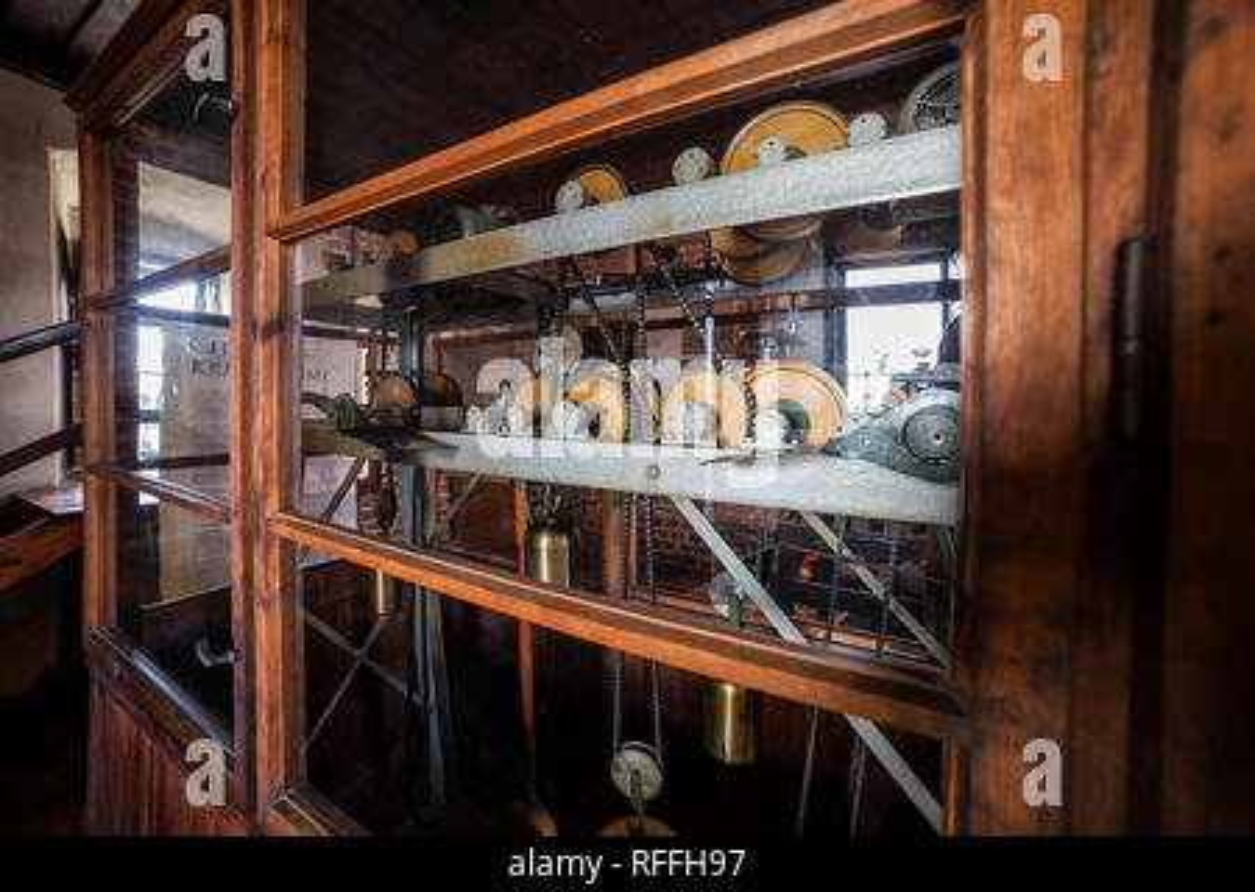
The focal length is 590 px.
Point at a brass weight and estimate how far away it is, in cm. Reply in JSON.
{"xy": [732, 723], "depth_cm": 100.9}
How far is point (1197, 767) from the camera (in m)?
0.365
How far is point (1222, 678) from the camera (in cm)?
36.0
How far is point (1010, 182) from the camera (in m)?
0.389
